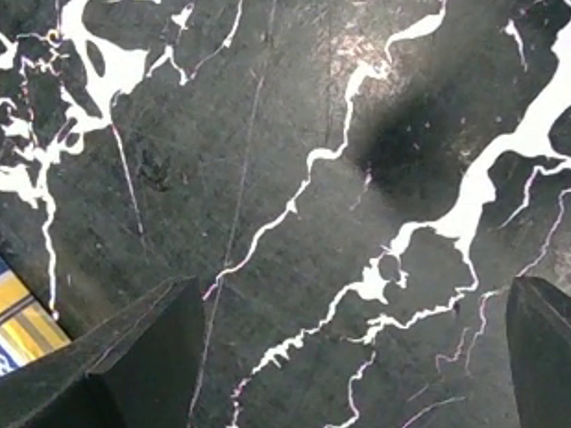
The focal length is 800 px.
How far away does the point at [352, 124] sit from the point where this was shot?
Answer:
195 mm
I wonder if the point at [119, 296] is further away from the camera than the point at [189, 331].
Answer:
Yes
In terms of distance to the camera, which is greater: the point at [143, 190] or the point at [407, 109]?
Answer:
The point at [143, 190]
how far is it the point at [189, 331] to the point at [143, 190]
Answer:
90 mm
